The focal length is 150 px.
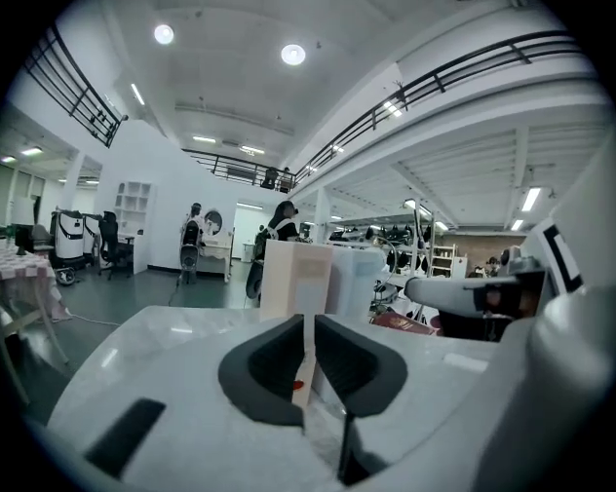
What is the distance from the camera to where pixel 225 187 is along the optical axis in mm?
3115

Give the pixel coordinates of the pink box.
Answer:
(294, 276)

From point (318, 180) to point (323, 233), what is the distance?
1.29m

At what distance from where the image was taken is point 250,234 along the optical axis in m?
5.59

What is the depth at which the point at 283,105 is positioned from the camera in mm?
4143

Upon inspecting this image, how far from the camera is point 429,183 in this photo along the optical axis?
8.158ft

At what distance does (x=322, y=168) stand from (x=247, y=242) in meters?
4.02

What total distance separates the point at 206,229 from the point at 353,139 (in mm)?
3827

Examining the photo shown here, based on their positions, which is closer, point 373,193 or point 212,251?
point 212,251

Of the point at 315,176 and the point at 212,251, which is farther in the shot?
the point at 315,176

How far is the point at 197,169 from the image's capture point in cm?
268.6

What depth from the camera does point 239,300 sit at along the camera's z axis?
86.38 inches

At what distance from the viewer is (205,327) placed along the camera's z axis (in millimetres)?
401

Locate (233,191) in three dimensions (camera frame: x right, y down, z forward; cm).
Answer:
(-181.9, -132.4, 323.5)

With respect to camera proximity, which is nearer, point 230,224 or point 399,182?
point 399,182

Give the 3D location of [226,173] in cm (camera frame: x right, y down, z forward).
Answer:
(-302.7, -266.6, 471.9)

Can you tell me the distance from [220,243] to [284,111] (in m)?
5.44

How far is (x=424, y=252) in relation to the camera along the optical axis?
1549 mm
